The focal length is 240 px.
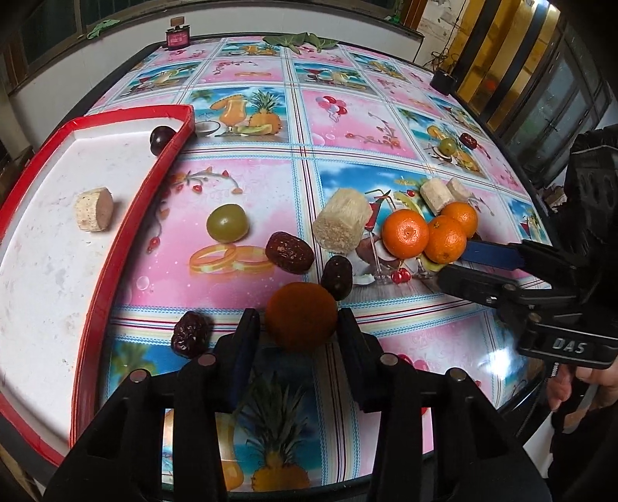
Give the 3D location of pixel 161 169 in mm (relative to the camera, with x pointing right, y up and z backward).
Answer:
(-98, 60, -144)

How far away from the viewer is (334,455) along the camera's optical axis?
0.097 metres

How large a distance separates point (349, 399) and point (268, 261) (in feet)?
0.322

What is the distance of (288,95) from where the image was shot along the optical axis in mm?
253

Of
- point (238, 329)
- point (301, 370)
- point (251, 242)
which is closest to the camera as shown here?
point (238, 329)

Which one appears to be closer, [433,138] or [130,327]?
[130,327]

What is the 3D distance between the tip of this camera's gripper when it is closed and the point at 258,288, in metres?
0.028

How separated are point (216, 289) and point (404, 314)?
123mm

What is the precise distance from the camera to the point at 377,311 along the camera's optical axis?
143 mm

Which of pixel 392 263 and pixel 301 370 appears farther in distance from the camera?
pixel 392 263

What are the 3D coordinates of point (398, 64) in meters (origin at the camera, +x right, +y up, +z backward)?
(0.271, 0.506, -0.445)

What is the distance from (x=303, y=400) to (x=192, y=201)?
152 millimetres

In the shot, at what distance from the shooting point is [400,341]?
0.445 feet

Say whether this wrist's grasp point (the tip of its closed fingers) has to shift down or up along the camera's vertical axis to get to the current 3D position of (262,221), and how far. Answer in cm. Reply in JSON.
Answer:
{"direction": "up", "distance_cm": 5.7}

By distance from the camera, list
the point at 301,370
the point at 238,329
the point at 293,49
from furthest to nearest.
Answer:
the point at 293,49, the point at 301,370, the point at 238,329

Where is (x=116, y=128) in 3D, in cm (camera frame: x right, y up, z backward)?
(-20.2, 14.0, -18.1)

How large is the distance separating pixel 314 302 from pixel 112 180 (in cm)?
19.6

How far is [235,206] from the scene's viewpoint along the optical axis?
0.468 feet

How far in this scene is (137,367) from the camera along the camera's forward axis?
0.342 feet

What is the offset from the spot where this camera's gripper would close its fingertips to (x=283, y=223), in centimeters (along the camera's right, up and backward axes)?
(-0.9, 5.6, -3.3)

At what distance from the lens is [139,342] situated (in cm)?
11.1

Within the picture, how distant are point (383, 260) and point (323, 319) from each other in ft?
0.255

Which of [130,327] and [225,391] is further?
[130,327]

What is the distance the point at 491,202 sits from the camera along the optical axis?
0.231 m

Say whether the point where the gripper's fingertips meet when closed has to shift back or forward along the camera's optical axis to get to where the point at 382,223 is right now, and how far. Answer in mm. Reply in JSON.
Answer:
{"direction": "forward", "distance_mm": 47}

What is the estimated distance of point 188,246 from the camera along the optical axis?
0.145 m

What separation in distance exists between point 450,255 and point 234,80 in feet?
1.095
